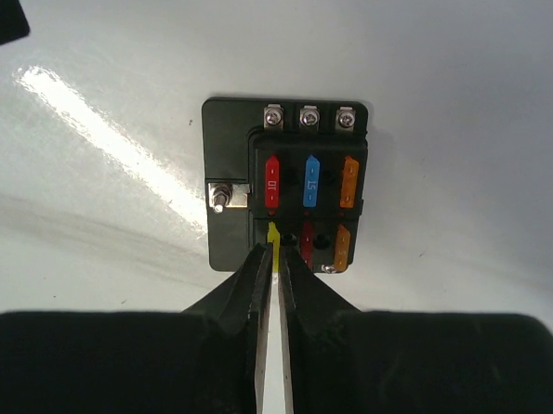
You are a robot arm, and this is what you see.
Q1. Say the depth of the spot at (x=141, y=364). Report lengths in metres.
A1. 0.031 metres.

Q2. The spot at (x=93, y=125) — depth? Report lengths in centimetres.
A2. 16.1 centimetres.

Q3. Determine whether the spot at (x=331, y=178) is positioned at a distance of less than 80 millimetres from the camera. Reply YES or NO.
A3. NO.

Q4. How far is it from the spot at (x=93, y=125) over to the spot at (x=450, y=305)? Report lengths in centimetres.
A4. 20.8 centimetres.

